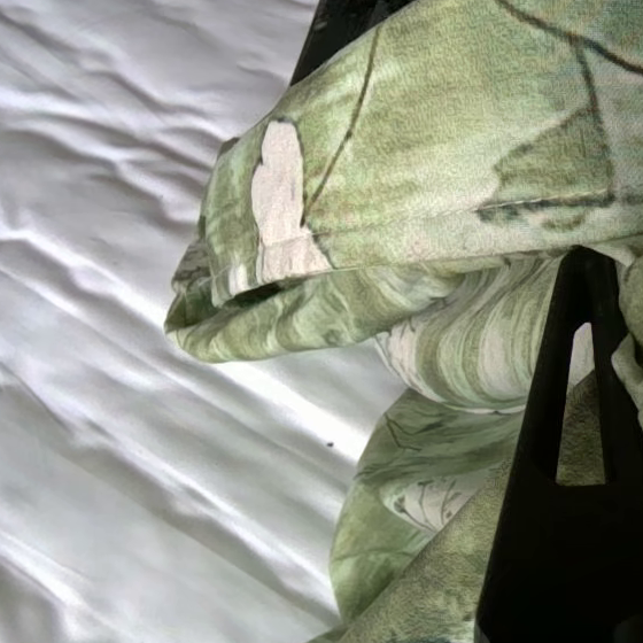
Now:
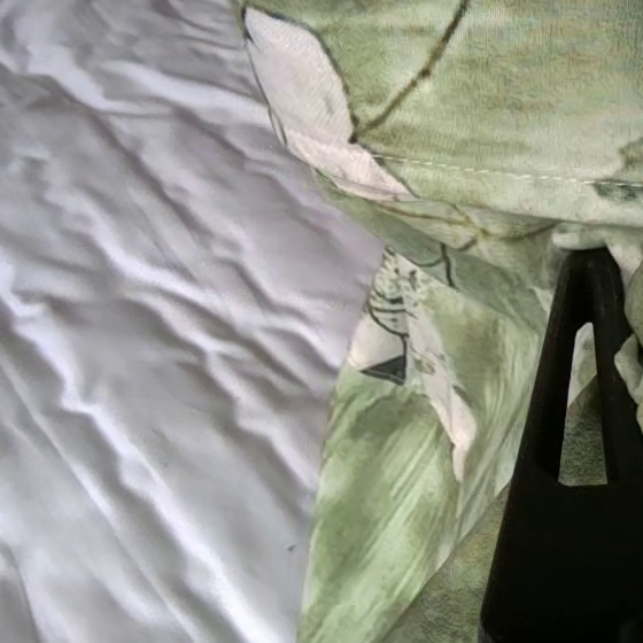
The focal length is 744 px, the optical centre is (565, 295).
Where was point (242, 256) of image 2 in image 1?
[115, 65]
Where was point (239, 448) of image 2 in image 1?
[177, 235]
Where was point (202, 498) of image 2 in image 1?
[160, 285]
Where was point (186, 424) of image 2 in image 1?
[120, 227]
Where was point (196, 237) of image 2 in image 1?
[59, 54]
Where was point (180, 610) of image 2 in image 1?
[175, 373]
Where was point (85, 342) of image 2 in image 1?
out of view
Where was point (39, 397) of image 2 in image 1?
out of view
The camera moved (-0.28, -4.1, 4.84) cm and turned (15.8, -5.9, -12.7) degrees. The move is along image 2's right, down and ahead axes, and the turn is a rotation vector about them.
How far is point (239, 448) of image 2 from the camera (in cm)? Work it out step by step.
In image 1: (177, 235)
Lens distortion: small
With the camera's turn undone = (177, 235) rotated by (-15.8, 5.9, 12.7) degrees = (268, 366)
Shift in y = 366 − 448 = -82 px
Pixels from centre = 366 − 295 = 71 px
Depth = (focal length × move down − pixels from centre × move ahead) / shift = (744 × (-4.1) − 71 × 4.84) / (-82) = (-3050.4 − 343.64) / (-82) = -3394.04 / (-82) = 41.4 cm
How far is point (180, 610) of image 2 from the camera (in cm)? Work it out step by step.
In image 1: (175, 373)
Lens distortion: small
With the camera's turn undone = (175, 373) rotated by (-15.8, 5.9, 12.7) degrees = (220, 498)
Shift in y = 498 − 610 = -112 px
Pixels from centre = 498 − 295 = 203 px
Depth = (focal length × move down − pixels from centre × move ahead) / shift = (744 × (-4.1) − 203 × 4.84) / (-112) = (-3050.4 − 982.52) / (-112) = -4032.92 / (-112) = 36.0 cm
